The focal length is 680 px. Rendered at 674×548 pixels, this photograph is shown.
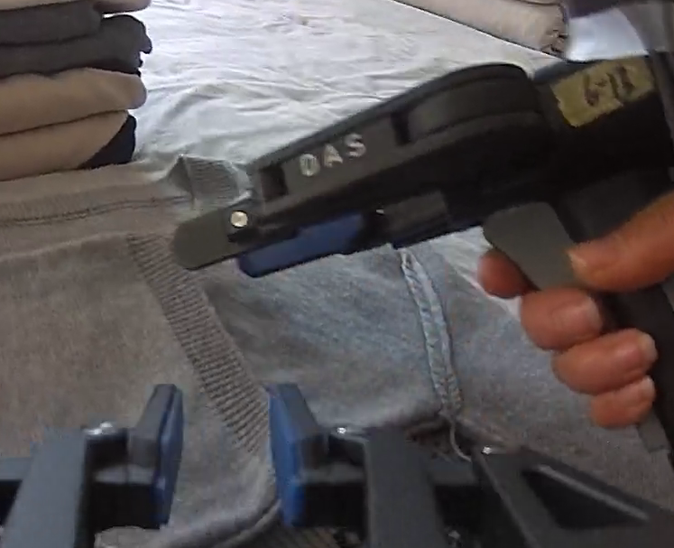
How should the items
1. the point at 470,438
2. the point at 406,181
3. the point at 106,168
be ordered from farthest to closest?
the point at 106,168 > the point at 470,438 > the point at 406,181

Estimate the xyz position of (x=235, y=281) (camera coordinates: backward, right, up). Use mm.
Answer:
(-300, -45, -3)

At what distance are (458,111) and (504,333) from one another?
6.31 inches

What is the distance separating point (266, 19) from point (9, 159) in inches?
24.62

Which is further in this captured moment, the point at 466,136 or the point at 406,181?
the point at 406,181

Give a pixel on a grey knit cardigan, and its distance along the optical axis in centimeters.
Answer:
(16, 326), 23.9 centimeters

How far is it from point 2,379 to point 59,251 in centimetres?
7.6

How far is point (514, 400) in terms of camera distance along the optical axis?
26.2cm

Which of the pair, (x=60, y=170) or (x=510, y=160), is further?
(x=60, y=170)

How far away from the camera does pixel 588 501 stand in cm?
8.2

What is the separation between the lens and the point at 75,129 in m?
0.38

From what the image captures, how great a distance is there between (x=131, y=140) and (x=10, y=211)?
0.12 meters

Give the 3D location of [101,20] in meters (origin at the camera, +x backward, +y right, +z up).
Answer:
(-0.366, -0.138, 0.152)

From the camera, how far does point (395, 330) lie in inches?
11.55

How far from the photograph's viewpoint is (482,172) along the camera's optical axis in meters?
0.19

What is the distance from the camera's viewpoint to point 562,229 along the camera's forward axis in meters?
0.20

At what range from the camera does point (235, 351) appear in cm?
24.3

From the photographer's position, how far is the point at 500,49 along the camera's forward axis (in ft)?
3.44
